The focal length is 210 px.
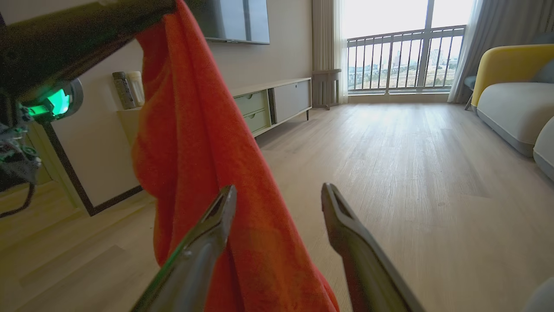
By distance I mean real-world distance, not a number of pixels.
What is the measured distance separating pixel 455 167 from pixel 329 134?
3.453ft

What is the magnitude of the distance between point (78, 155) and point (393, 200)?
1.652 meters

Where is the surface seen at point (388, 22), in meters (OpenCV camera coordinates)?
(1.666, -1.965, 3.117)

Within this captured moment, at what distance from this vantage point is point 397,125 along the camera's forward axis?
213.6cm

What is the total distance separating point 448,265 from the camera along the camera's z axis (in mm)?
681

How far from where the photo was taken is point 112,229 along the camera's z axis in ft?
3.534

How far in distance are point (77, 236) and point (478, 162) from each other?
2.295 meters

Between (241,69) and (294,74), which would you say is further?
(294,74)

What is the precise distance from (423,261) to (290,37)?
9.405 feet

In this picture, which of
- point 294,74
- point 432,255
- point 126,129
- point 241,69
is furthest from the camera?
point 294,74

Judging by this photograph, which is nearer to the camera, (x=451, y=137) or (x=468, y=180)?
(x=468, y=180)

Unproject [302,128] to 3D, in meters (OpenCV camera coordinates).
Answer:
(0.295, -0.310, 2.436)

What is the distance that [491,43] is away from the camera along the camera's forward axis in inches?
97.25

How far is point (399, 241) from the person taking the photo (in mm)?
802

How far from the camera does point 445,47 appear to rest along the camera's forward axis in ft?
9.532

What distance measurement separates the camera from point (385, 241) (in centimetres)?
80.8

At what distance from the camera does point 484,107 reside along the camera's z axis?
6.138 ft

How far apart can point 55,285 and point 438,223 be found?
1.533 m

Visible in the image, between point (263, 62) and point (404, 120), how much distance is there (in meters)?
1.657

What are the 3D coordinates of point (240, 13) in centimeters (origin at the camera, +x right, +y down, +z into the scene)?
(-31.8, -127.6, 190.3)

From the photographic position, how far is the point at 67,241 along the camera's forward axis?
103.0 centimetres

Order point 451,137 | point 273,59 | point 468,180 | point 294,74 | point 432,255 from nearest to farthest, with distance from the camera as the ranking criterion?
point 432,255 < point 468,180 < point 451,137 < point 273,59 < point 294,74

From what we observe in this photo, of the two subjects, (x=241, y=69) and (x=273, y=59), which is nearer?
(x=241, y=69)
